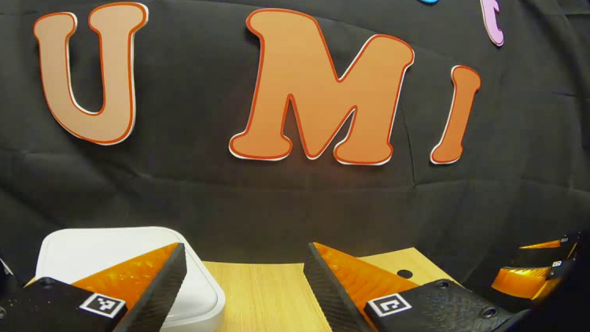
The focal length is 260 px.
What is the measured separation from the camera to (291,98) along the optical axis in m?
0.476

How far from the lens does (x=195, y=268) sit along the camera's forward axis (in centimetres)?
32.0

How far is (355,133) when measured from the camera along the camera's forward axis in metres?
0.546

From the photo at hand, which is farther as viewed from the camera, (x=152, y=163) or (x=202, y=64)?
(x=152, y=163)

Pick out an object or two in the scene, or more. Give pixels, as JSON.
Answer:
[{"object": "white desktop bin", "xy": [117, 256]}, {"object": "light wooden table", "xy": [259, 327]}]

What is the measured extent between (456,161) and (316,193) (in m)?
0.487

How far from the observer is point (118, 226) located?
565 mm

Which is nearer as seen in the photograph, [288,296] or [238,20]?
[238,20]

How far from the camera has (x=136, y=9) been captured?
0.907 feet

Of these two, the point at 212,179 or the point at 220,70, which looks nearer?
the point at 220,70

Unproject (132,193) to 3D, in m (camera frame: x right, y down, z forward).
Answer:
(-0.387, 0.093, 0.520)

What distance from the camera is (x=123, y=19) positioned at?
0.283m

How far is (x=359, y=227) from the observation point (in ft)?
2.375

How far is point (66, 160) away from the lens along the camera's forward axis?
1.452 ft

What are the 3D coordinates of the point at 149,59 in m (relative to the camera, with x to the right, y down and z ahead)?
(-0.273, -0.226, 0.378)

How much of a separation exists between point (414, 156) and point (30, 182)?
3.508ft

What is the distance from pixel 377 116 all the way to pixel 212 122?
0.358 meters

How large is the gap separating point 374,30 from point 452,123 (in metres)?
0.378
